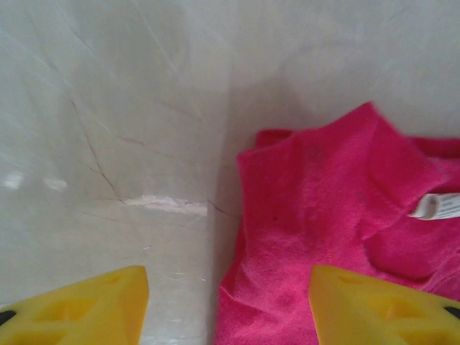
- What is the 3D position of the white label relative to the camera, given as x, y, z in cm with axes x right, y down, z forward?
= (9.4, 1.5, 12.6)
